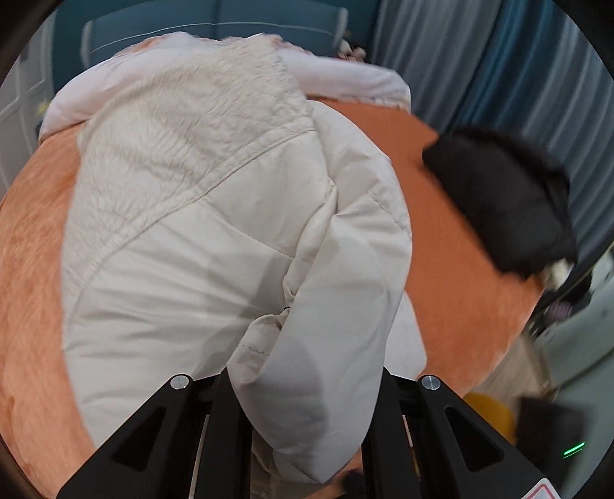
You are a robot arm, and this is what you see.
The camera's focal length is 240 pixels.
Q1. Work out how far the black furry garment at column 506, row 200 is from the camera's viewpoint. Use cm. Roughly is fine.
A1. About 35 cm from the camera.

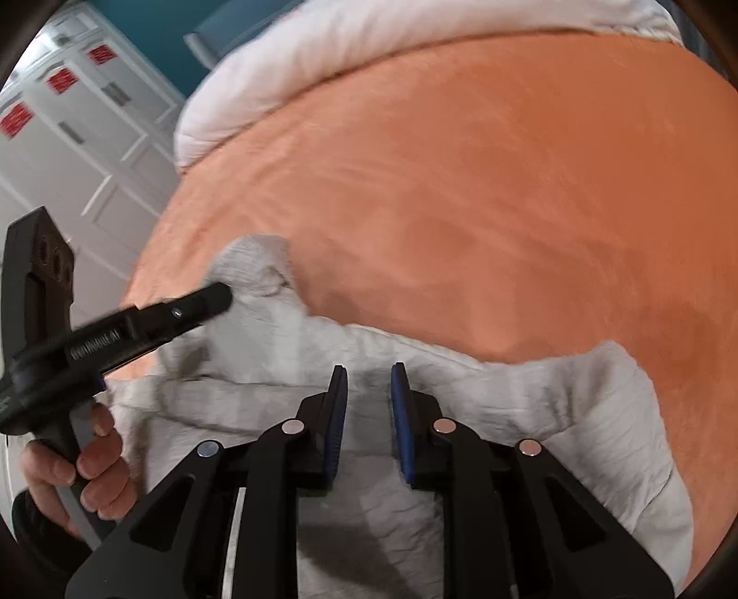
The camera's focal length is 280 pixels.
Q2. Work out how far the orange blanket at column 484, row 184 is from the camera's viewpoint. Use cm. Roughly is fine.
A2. About 19 cm from the camera.

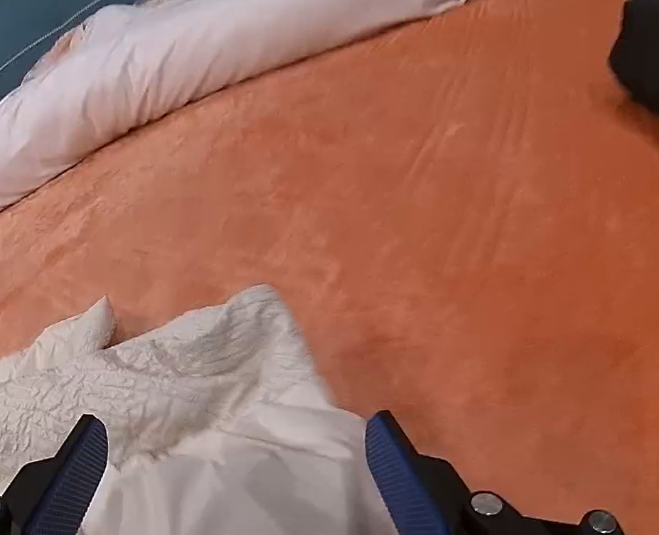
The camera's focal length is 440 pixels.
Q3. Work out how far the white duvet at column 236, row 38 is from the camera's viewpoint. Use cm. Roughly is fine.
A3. About 70 cm from the camera.

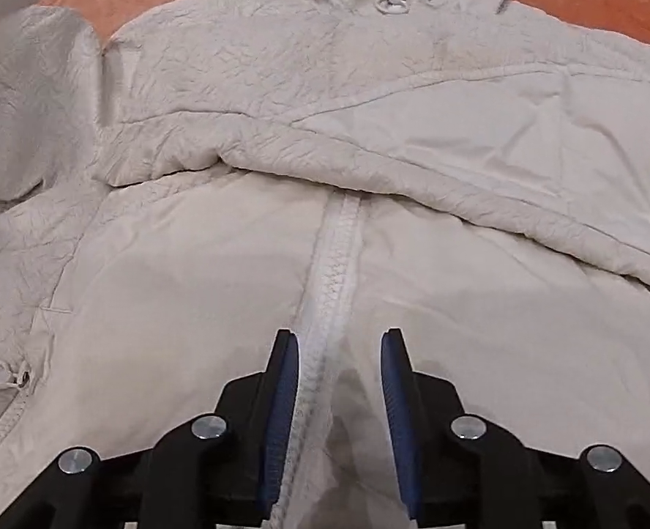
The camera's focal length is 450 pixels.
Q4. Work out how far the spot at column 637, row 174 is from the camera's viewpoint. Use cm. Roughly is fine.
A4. About 21 cm from the camera.

